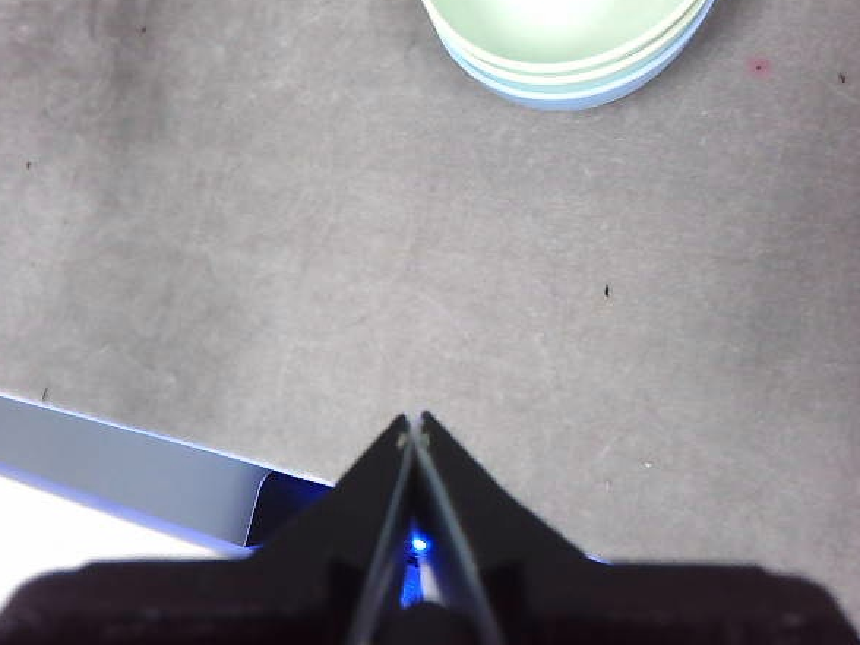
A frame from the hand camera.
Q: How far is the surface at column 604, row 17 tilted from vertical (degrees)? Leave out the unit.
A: 81
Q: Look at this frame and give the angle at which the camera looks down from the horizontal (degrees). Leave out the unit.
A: 73
